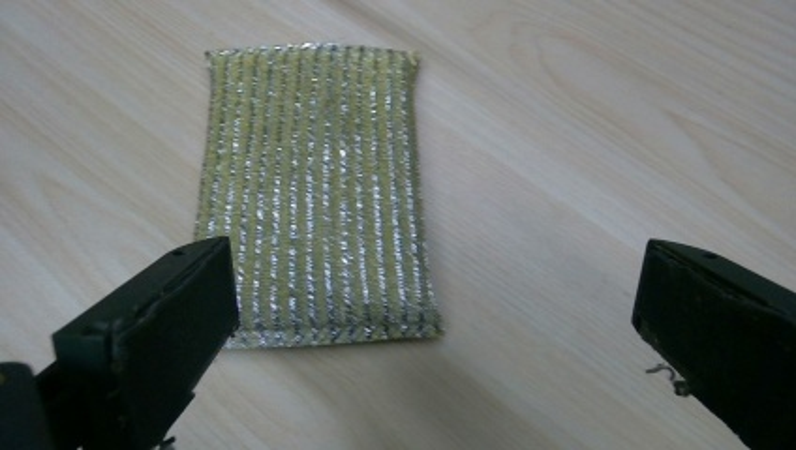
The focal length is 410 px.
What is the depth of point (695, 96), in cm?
19.2
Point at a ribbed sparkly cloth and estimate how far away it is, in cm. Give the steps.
Location: (310, 192)
Edge pixels: (199, 203), (418, 186)
Apparent size = √((418 − 199)² + (203 − 186)²) = 220 px
True size ≈ 9.0 cm
Depth = focal length × true size / apparent size = 410 × 9.0 / 220 = 16.8 cm
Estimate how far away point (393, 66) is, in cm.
18.1
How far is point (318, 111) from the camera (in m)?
0.172
